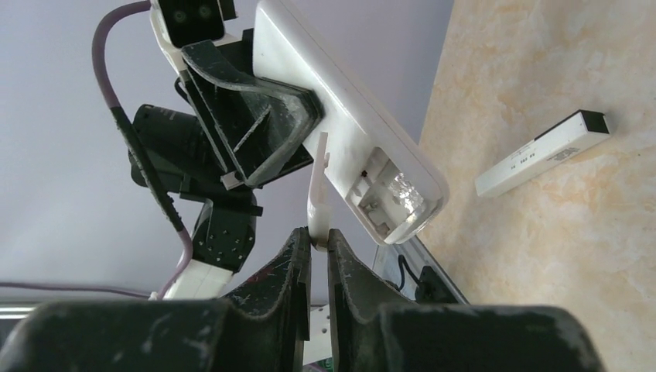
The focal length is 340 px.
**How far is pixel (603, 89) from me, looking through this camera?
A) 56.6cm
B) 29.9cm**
B

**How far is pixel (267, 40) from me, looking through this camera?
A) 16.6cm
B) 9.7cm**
A

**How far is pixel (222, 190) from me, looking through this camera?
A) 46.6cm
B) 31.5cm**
B

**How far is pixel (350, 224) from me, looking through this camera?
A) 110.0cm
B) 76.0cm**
B

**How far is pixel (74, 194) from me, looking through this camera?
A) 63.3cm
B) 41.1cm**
A

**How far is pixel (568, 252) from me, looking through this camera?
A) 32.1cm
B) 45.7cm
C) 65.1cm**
A

